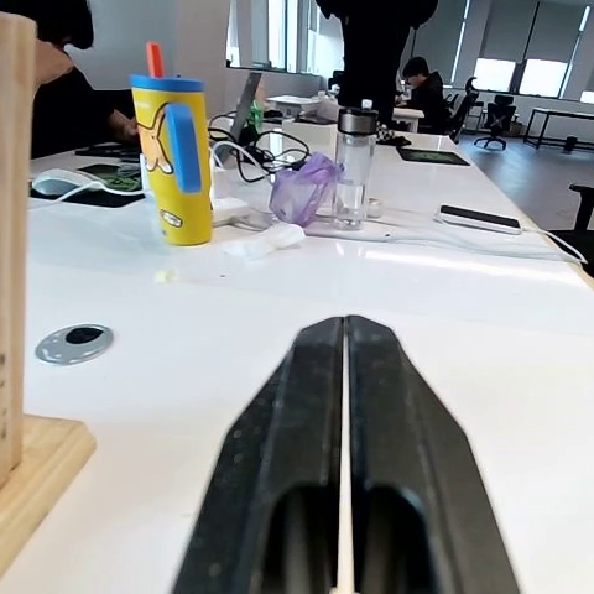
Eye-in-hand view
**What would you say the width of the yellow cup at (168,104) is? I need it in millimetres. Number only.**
74

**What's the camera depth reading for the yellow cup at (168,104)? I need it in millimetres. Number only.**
414

